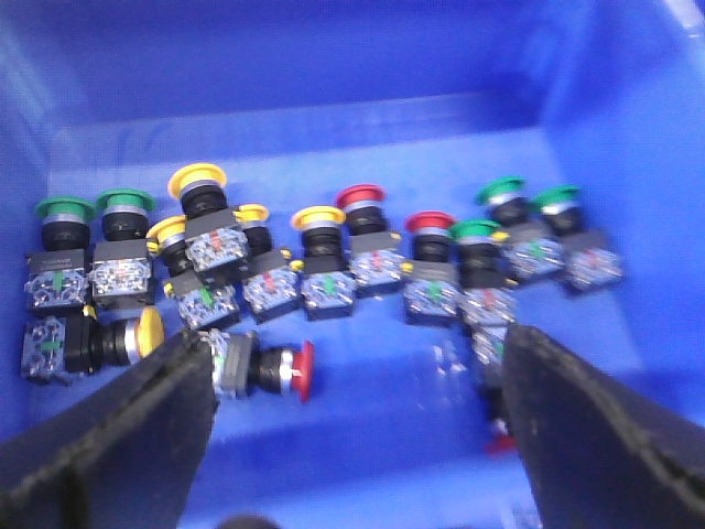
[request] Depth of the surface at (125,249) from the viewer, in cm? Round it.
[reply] Roughly 36 cm.
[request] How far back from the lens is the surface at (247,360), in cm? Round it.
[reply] Roughly 33 cm.
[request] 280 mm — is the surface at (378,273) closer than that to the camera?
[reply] No.
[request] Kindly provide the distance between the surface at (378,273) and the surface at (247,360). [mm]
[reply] Roughly 104 mm.
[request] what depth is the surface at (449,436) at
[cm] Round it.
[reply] Roughly 35 cm.
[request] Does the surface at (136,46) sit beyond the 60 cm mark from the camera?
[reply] No.
